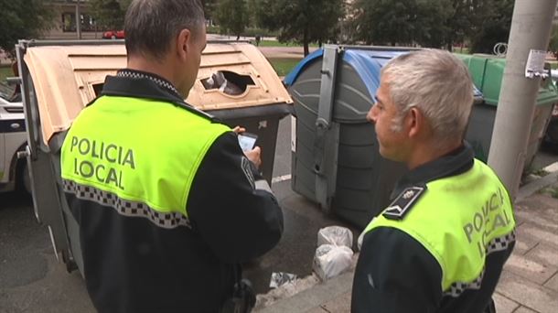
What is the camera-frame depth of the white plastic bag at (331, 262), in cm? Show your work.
Edges: (313, 262), (353, 261)
Physical span across the view ≈ 30.1 cm
Apparent span = √((353 - 313)² + (262 - 261)²) = 40 px
Focal length ≈ 480 px
Distance = focal length · physical span / apparent span = 480 · 30.1 / 40 = 361.2 cm
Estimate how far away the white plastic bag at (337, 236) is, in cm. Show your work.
Edges: (317, 235), (353, 237)
Physical span across the view ≈ 29.5 cm
Apparent span = √((353 - 317)² + (237 - 235)²) = 36 px
Distance = focal length · physical span / apparent span = 480 · 29.5 / 36 = 393.3 cm
